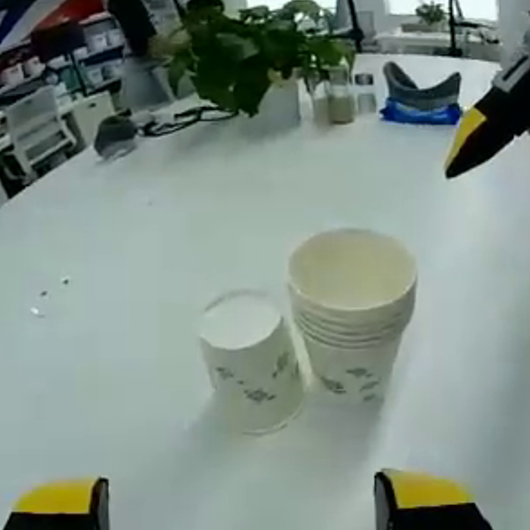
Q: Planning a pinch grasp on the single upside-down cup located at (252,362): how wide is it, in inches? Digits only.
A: 2
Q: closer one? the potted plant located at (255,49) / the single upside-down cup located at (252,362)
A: single upside-down cup
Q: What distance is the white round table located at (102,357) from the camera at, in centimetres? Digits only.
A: 36
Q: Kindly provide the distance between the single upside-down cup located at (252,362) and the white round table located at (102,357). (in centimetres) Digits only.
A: 20
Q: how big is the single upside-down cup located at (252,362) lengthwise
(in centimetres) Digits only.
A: 10
